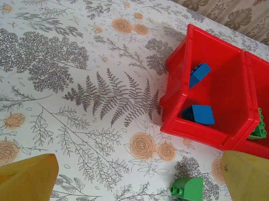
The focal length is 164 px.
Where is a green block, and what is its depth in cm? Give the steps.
Location: (187, 190)
Edges: (170, 188), (203, 189)
Size in the image = √((203 − 170)² + (189 − 188)²) = 33 px
True size ≈ 4.4 cm
Distance from the camera = focal length × true size / size in the image = 164 × 4.4 / 33 = 21.9 cm
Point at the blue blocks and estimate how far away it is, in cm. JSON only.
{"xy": [201, 114], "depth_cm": 26.6}
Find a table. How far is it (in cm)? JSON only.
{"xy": [84, 83], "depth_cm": 25.8}
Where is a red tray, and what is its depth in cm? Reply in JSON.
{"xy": [210, 129], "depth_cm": 24.5}
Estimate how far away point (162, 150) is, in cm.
25.7
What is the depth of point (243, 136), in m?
0.247
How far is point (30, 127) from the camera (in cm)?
21.1
